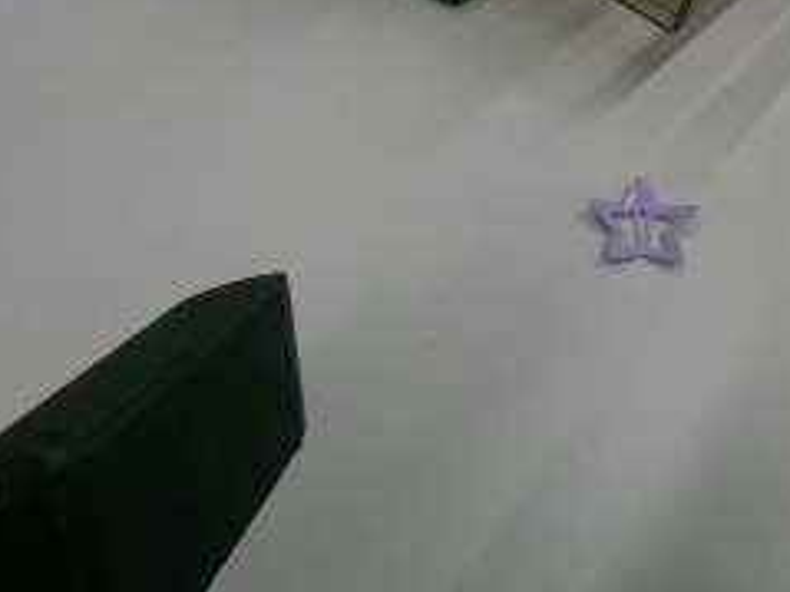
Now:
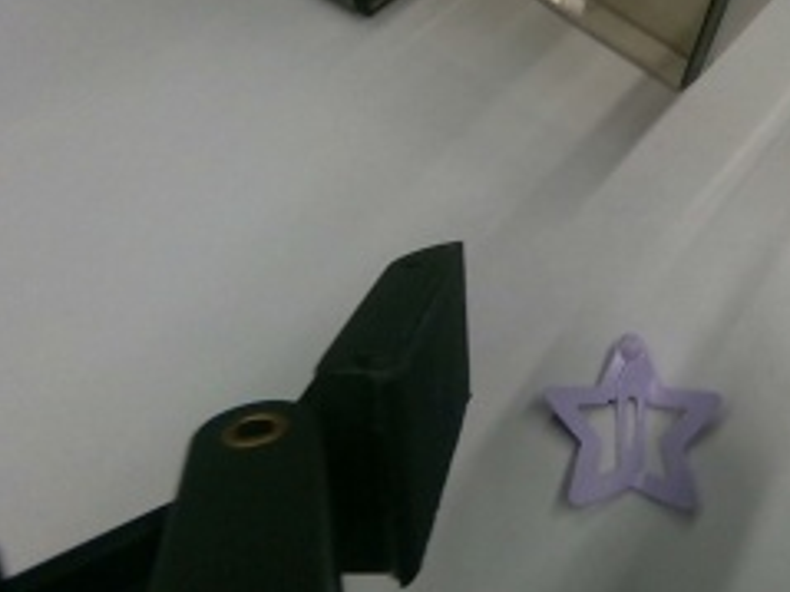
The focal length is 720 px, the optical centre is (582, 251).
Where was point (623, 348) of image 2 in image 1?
[637, 185]
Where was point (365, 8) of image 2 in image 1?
[455, 0]
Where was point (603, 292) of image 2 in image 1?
[622, 160]
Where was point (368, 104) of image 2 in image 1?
[461, 54]
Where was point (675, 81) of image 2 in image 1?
[670, 27]
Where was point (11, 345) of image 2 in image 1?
[238, 172]
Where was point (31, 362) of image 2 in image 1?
[252, 181]
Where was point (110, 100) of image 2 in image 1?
[284, 44]
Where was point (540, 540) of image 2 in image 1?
[590, 279]
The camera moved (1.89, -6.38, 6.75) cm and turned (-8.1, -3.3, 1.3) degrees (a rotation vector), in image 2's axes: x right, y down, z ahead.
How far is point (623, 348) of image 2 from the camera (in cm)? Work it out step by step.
Match in image 1: (637, 185)
Lens distortion: small
Without the rotation = (637, 185) rotated by (8.1, 3.3, -1.3) degrees = (678, 78)
Disparity in y = 78 − 348 = -270 px
Pixels from centre = 78 − 251 = -173 px
Depth = (focal length × move down − pixels from centre × move ahead) / disparity = (720 × (-6.38) − (-173) × 6.75) / (-270) = (-4593.6 − (-1167.75)) / (-270) = -3425.85 / (-270) = 12.7 cm
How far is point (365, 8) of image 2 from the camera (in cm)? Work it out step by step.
Match in image 1: (455, 0)
Lens distortion: small
Without the rotation = (455, 0) rotated by (8.1, 3.3, -1.3) degrees = (484, -115)
Disparity in y = -115 − 8 = -123 px
Pixels from centre = -115 − 251 = -366 px
Depth = (focal length × move down − pixels from centre × move ahead) / disparity = (720 × (-6.38) − (-366) × 6.75) / (-123) = (-4593.6 − (-2470.5)) / (-123) = -2123.1 / (-123) = 17.3 cm
